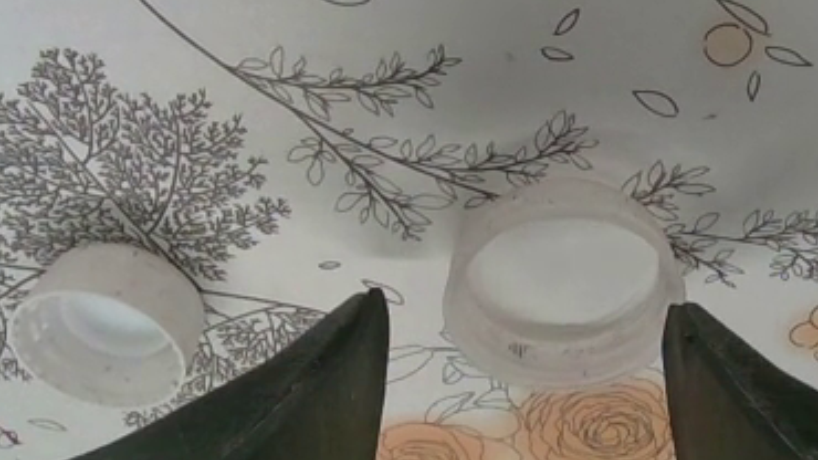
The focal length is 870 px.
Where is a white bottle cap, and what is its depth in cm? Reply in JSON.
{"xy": [111, 323], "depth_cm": 16.3}
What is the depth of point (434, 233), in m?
0.155
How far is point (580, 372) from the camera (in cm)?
16.9
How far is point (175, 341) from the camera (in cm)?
15.2
